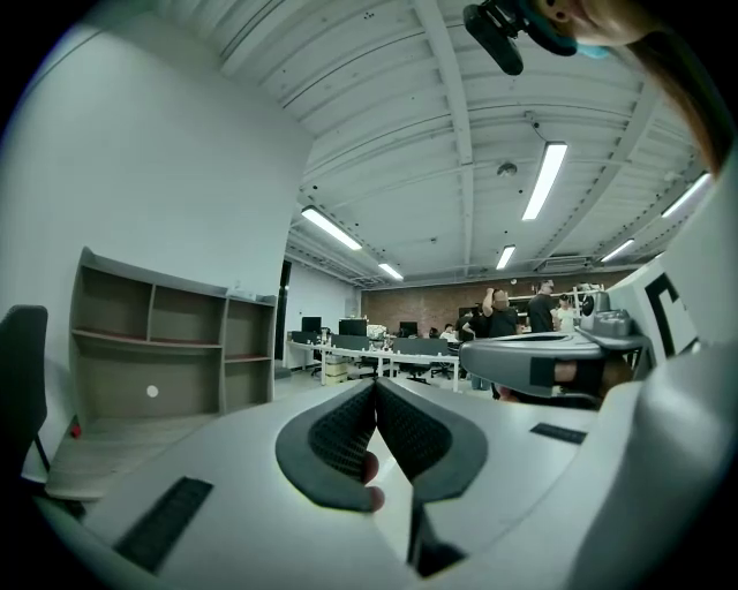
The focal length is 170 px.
From the viewpoint of this photo, pixel (x=331, y=361) is 3.14 m away.
Going straight from pixel (x=348, y=281) to pixel (x=488, y=148) covers 4.79 m.
The photo places pixel (x=255, y=153) at a depth of 0.82 m.
Looking through the camera, pixel (x=403, y=217) is about 2.65 m away.
Looking at pixel (x=348, y=281) and pixel (x=488, y=148), the camera sits closer to pixel (x=488, y=148).
Looking through the camera, pixel (x=416, y=272) is about 4.94 m away.
Looking through the camera, pixel (x=429, y=314) is about 4.96 m away.
